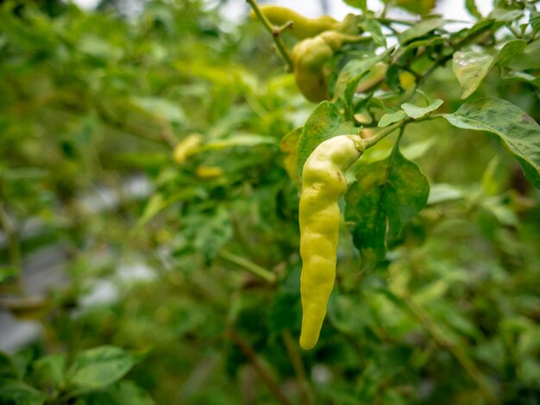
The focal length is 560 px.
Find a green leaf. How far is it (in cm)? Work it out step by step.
Location: (384, 201)
Edges: (357, 247), (408, 160)
Size in pixels = √((408 - 357)² + (247 - 160)²) = 101 px
Physical size ≈ 3.6 cm
Depth = focal length × physical size / size in pixels = 560 × 3.6 / 101 = 20.0 cm
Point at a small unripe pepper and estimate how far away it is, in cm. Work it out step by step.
Location: (322, 227)
Edges: (306, 349), (334, 137)
Size in pixels = √((334 - 306)² + (349 - 137)²) = 214 px
Physical size ≈ 6.4 cm
Depth = focal length × physical size / size in pixels = 560 × 6.4 / 214 = 16.7 cm
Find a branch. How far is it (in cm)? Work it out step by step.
Location: (249, 266)
Edges: (220, 252), (275, 280)
Size in pixels = √((275 - 220)² + (280 - 252)²) = 62 px
Physical size ≈ 3.4 cm
Depth = focal length × physical size / size in pixels = 560 × 3.4 / 62 = 30.7 cm
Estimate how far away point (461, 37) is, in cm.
21.8
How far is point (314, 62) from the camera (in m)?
0.21
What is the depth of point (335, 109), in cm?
19.2
